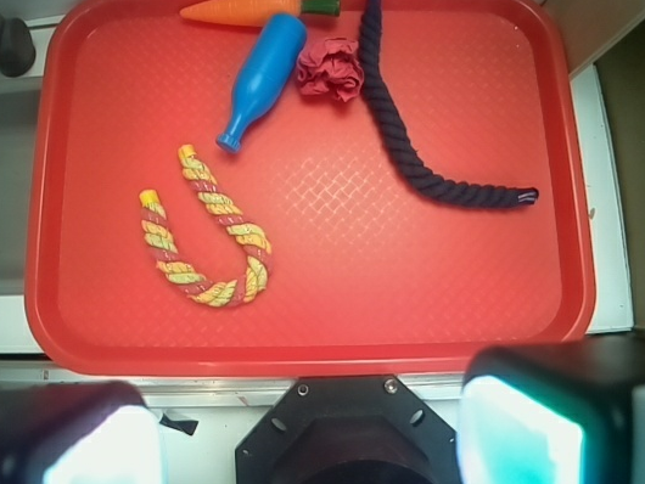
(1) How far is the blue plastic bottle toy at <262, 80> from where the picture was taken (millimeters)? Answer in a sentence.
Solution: The distance between the lens and the blue plastic bottle toy at <262, 80> is 277 mm.
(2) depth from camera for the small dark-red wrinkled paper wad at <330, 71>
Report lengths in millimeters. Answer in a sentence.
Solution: Seen from the camera, the small dark-red wrinkled paper wad at <330, 71> lies at a depth of 276 mm.
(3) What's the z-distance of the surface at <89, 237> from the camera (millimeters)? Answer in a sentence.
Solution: In this image, the depth of the surface at <89, 237> is roughly 282 mm.
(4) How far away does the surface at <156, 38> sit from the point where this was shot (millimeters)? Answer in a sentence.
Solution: Judging by eye, the surface at <156, 38> is 306 mm from the camera.
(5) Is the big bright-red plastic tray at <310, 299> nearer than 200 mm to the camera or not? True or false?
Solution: false
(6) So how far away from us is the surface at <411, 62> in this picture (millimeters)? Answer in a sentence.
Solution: In camera coordinates, the surface at <411, 62> has a depth of 317 mm.
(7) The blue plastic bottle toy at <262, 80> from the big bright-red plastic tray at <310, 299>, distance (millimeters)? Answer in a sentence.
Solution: Going straight from the blue plastic bottle toy at <262, 80> to the big bright-red plastic tray at <310, 299> covers 157 mm.
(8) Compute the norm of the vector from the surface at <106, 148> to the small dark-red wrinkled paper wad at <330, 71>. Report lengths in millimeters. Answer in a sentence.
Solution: A string stretched from the surface at <106, 148> to the small dark-red wrinkled paper wad at <330, 71> would measure 174 mm.
